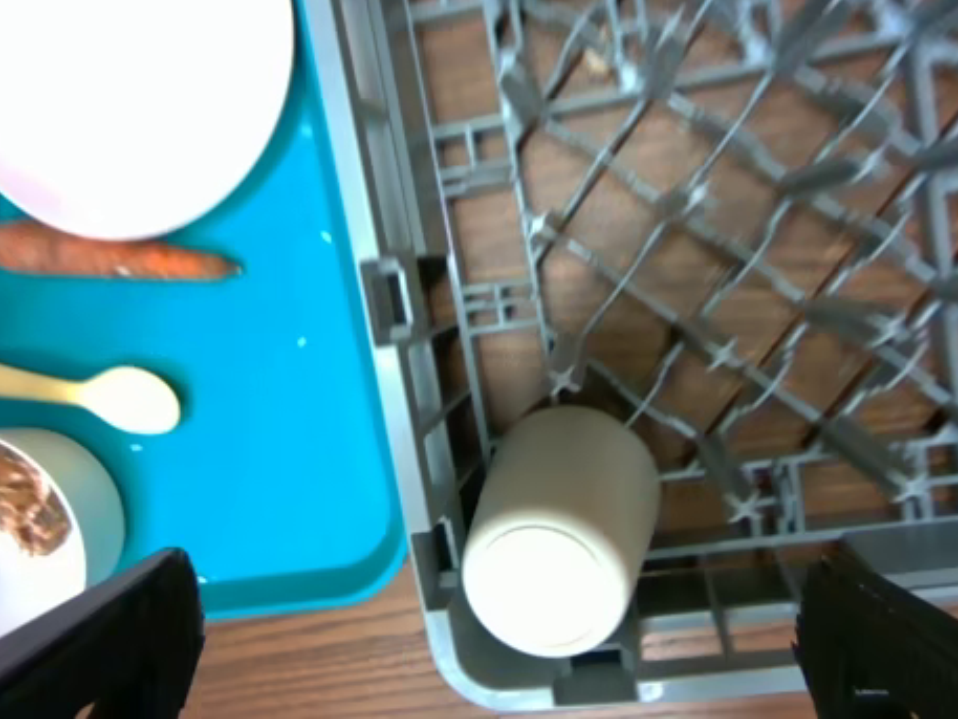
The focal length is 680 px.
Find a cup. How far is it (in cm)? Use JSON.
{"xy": [571, 499], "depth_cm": 22.9}
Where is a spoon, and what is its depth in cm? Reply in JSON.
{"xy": [122, 395], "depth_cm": 34.3}
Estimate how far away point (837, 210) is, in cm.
28.3
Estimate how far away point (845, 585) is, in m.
0.084
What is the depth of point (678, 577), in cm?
29.9
